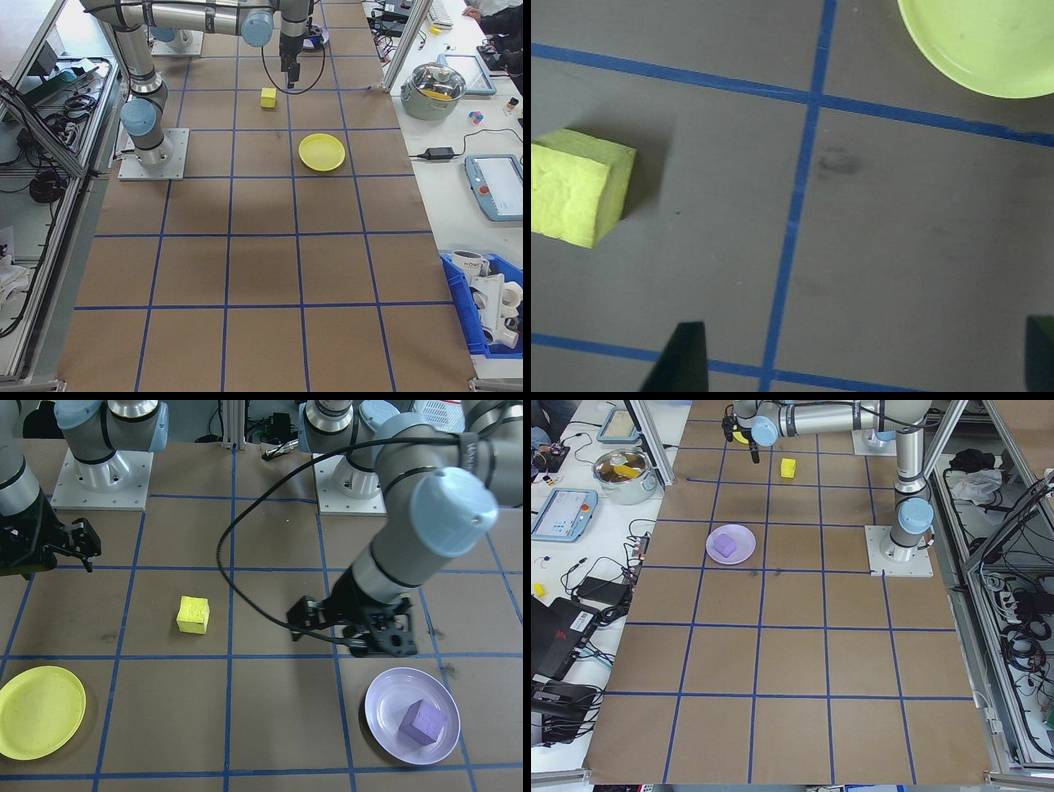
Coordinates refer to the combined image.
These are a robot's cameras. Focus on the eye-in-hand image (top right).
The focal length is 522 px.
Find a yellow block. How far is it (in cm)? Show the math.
Location: (571, 188)
Endpoints: (555, 238), (584, 134)
Apparent span = √((584 - 555)² + (238 - 134)²) = 108 px
Physical span ≈ 8.0 cm
Depth = focal length · physical span / apparent span = 522 · 8.0 / 108 = 38.7 cm
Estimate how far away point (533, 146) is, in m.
0.348
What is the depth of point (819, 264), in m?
0.429
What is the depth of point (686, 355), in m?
0.126
